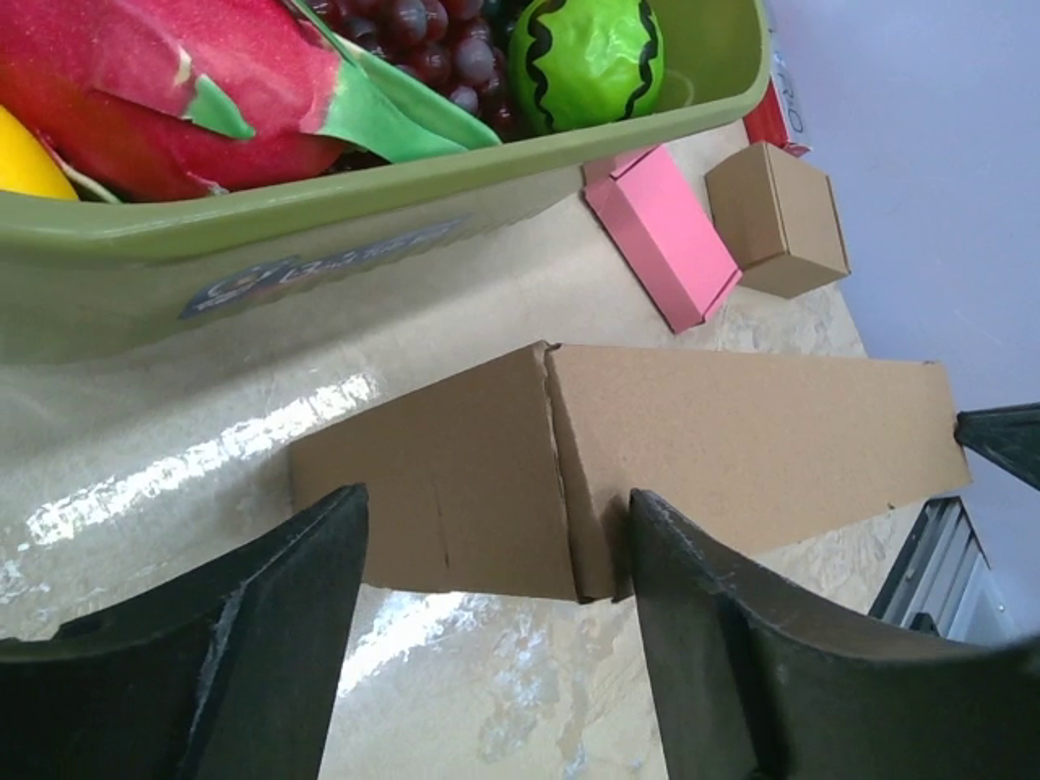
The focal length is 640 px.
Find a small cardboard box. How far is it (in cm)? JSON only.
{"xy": [774, 210], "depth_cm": 50.8}
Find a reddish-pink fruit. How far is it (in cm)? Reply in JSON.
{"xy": [103, 77], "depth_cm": 17.9}
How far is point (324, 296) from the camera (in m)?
0.314
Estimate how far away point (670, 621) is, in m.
0.106
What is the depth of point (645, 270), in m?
0.463
